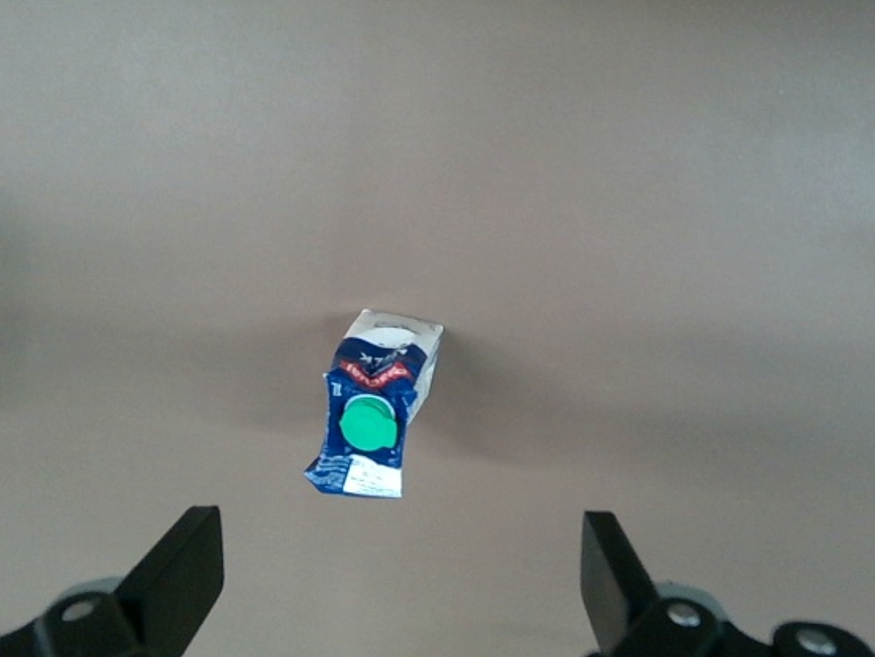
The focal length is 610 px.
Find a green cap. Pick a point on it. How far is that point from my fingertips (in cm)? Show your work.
Where the fingertips would meet: at (408, 526), depth: about 16.4 cm
Green cap: at (369, 426), depth: about 37.3 cm
Forward = object depth - fingertip depth = 37.3 - 16.4 = 20.9 cm
Right of the fingertips: about -3.7 cm
Down from the fingertips: about 1.5 cm
Total distance = sqrt(forward^2 + right^2 + down^2) = sqrt(20.9^2 + (-3.7)^2 + 1.5^2) = 21.3 cm
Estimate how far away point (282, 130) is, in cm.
52.8
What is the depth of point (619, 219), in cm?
53.1
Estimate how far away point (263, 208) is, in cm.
54.2
